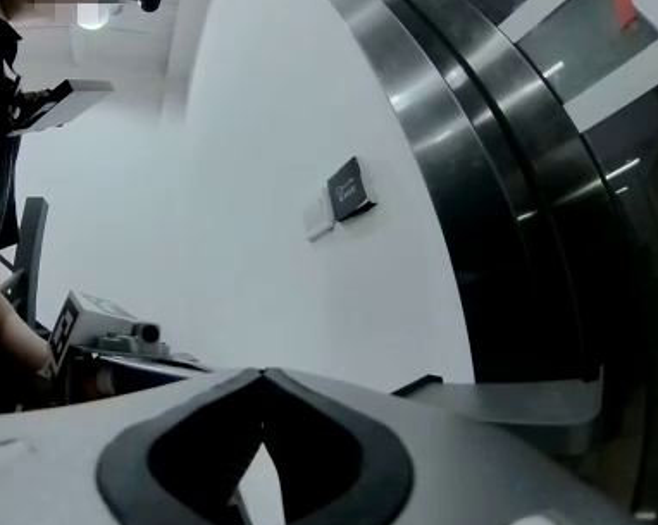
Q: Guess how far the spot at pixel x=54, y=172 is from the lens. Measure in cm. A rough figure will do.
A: 173 centimeters
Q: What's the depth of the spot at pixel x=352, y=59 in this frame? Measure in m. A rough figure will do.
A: 0.42 meters
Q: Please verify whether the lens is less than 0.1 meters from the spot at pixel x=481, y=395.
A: No
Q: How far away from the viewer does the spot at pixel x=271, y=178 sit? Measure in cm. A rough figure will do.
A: 69 centimeters
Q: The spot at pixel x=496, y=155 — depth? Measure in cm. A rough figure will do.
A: 24 centimeters
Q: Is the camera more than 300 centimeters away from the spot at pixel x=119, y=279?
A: No
